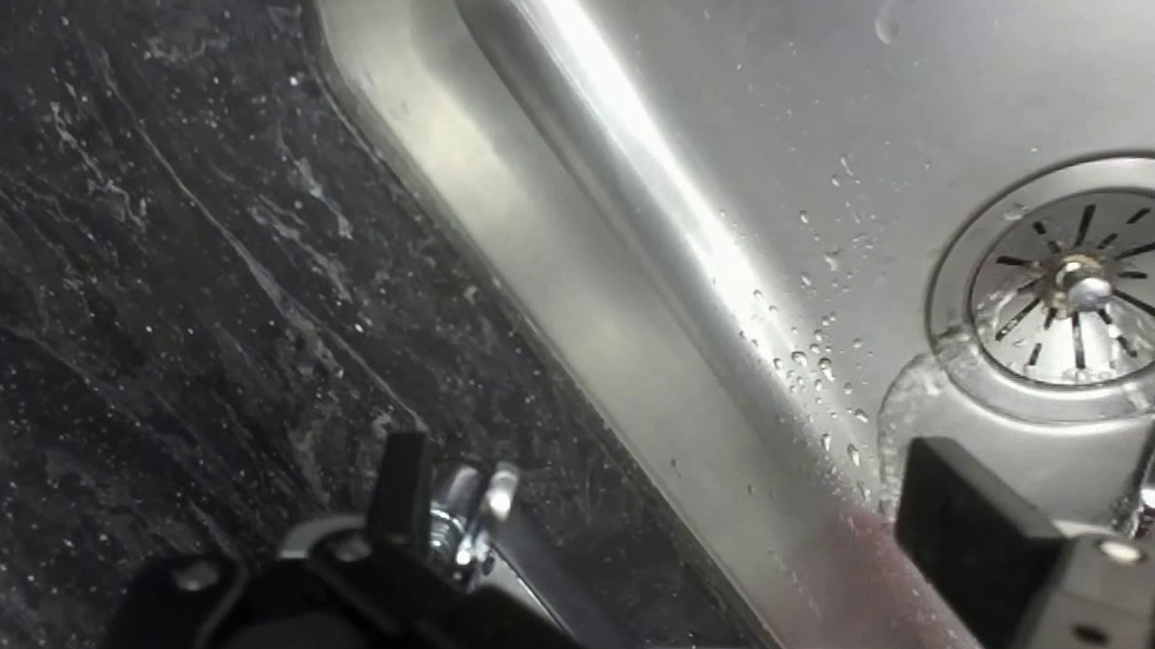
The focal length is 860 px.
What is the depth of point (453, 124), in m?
0.261
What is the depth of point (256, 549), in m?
0.289
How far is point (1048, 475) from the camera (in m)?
0.367
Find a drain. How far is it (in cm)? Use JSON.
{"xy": [1087, 271], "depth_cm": 32.8}
